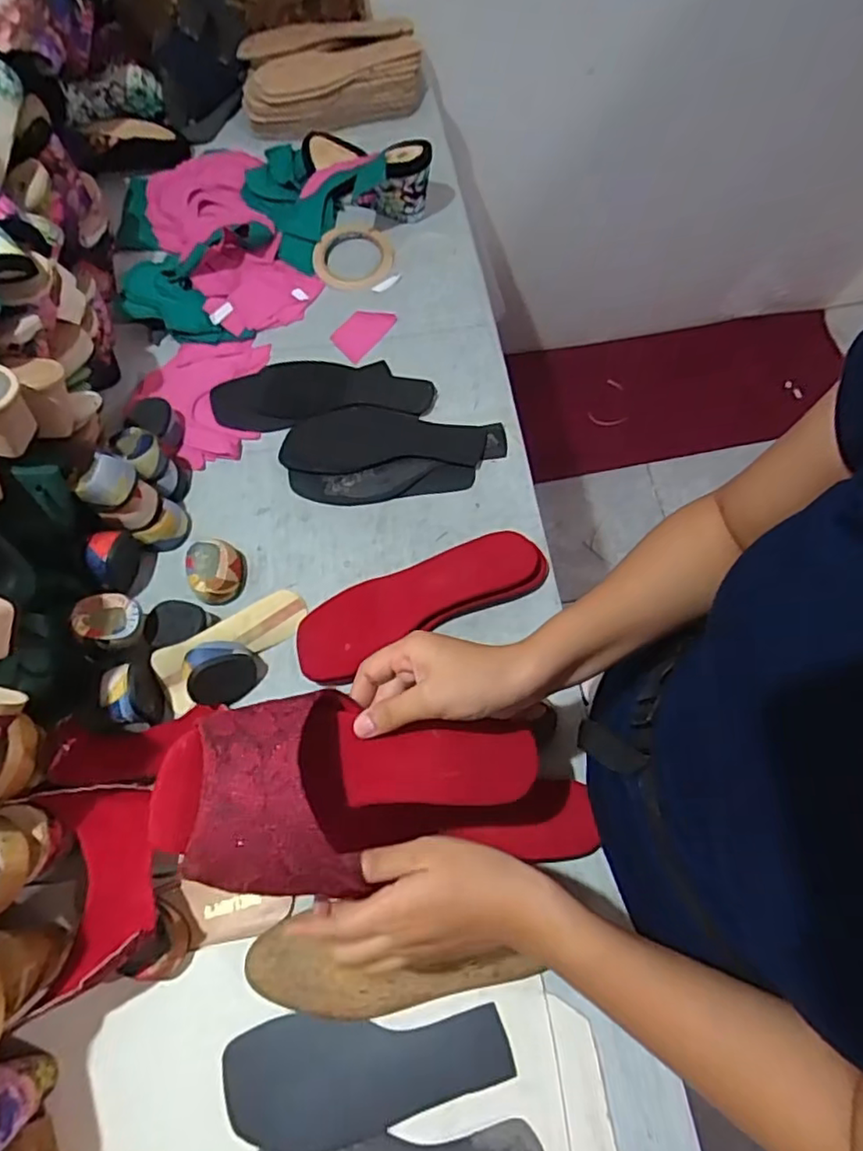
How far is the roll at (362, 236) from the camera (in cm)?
80.0
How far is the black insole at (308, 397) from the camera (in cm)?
71.3
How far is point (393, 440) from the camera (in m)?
0.678
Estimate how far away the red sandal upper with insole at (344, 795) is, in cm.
37.1
